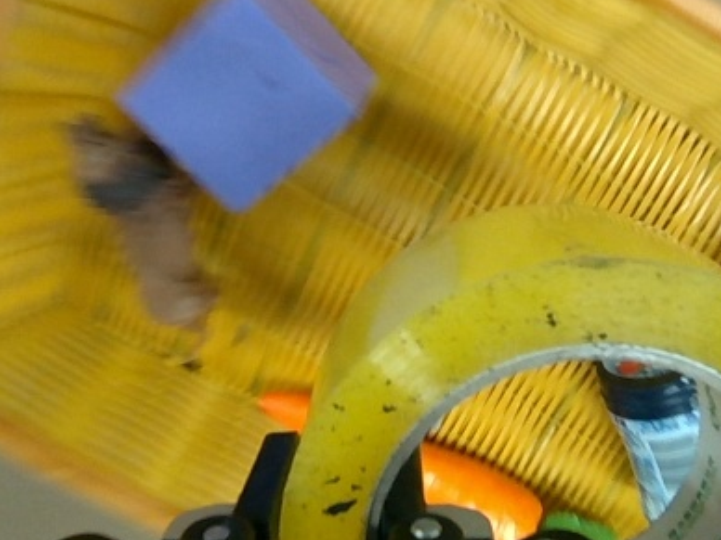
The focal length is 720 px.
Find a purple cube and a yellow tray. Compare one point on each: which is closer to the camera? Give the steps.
Purple cube: pixel (255, 84), depth ≈ 24.5 cm
Yellow tray: pixel (552, 67), depth ≈ 29.2 cm
Comparison: 24.5 < 29.2
Closer: purple cube
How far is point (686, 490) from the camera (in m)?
0.169
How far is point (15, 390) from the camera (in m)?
0.309
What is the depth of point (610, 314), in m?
0.114
